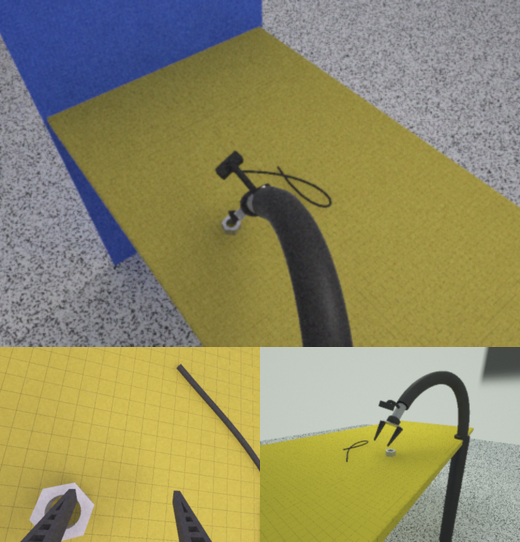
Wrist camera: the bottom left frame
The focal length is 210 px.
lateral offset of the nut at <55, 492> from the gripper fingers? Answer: That's 52 millimetres left.
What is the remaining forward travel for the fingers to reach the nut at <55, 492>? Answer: 14 millimetres along the approach axis.
